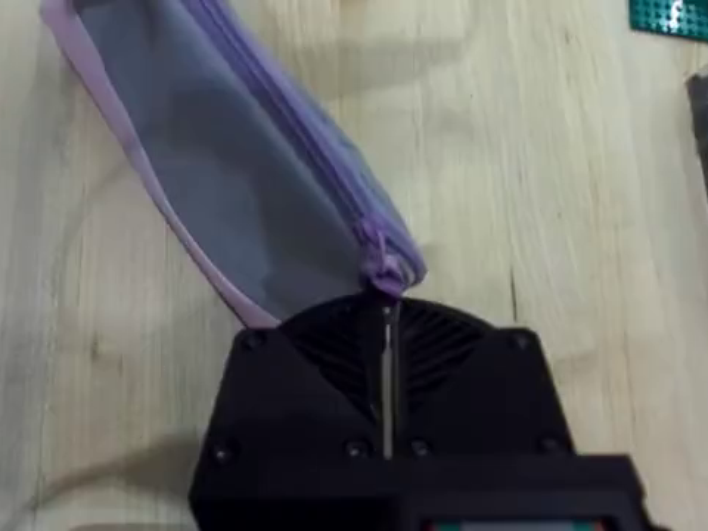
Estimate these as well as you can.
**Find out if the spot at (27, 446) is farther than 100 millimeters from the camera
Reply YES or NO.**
YES

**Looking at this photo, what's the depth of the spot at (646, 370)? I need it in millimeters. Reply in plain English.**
The camera sees the spot at (646, 370) at a depth of 297 millimeters.

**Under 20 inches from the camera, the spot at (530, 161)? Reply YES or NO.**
YES

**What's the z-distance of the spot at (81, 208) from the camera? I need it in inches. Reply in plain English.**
Looking through the camera, the spot at (81, 208) is about 10.6 inches away.

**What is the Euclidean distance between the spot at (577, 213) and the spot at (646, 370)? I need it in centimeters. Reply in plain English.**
The segment joining the spot at (577, 213) and the spot at (646, 370) has a length of 9.8 centimeters.

